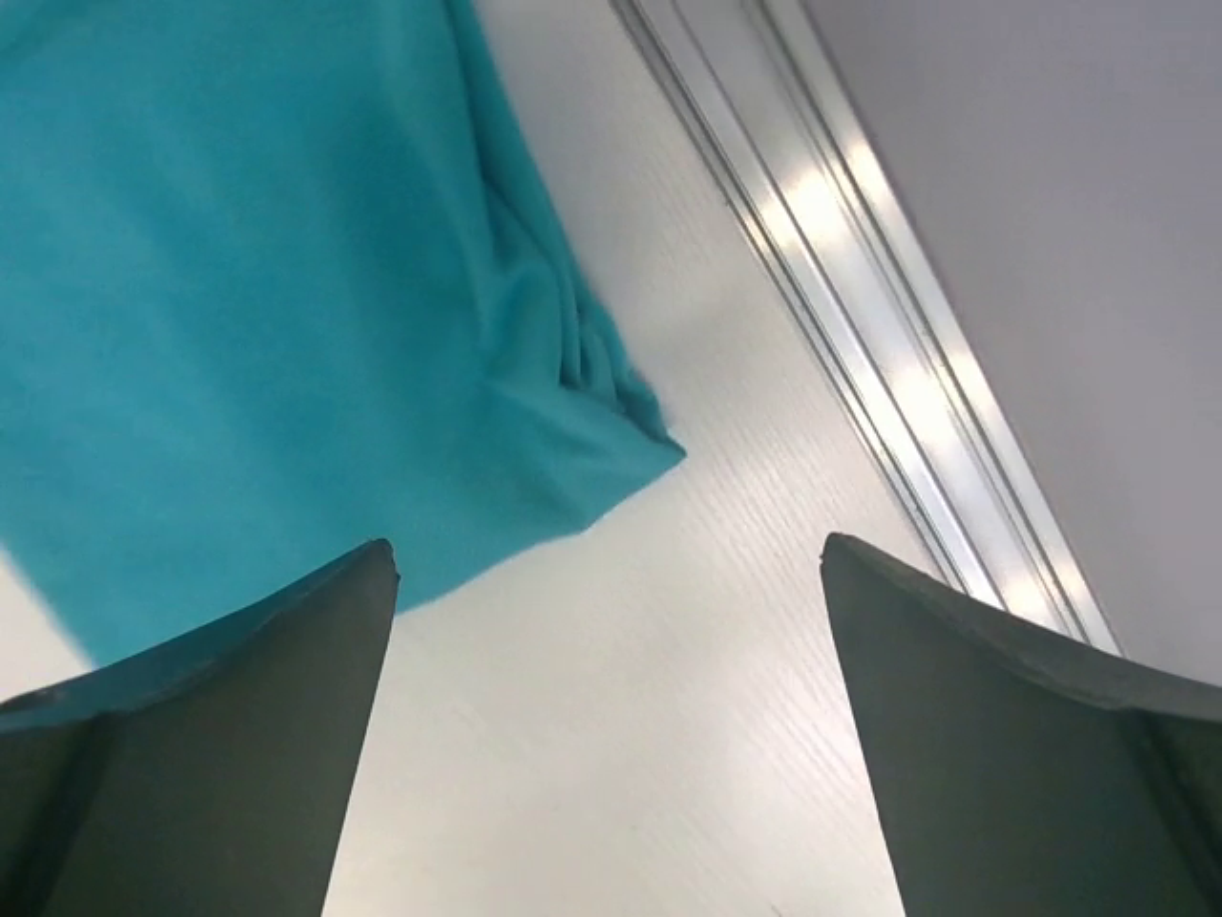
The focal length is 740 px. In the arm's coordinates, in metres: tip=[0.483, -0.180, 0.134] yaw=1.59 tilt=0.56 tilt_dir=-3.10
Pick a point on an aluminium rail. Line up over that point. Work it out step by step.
Aluminium rail: pixel (860, 363)
Where the gripper would land: (616, 405)
Error right in the picture: about 0.087 m
Error up in the picture: about 0.015 m
Picture right, in the arm's axes = (cos(yaw), sin(yaw)) = (cos(1.59), sin(1.59)) = (-0.019, 1.000)
Picture up, in the arm's axes = (-sin(yaw), cos(yaw)) = (-1.000, -0.019)
Move = error right * picture right + error up * picture up = 0.087 * (-0.019, 1.000) + 0.015 * (-1.000, -0.019) = (-0.017, 0.087) m
New position = tip + move = (0.483, -0.180) + (-0.017, 0.087) = (0.466, -0.093) m
Distance to move = sqrt((-0.017)^2 + 0.087^2) = 0.089 m
Lined up before the move (within 0.02 m)? 0.089 >= 0.02, so no
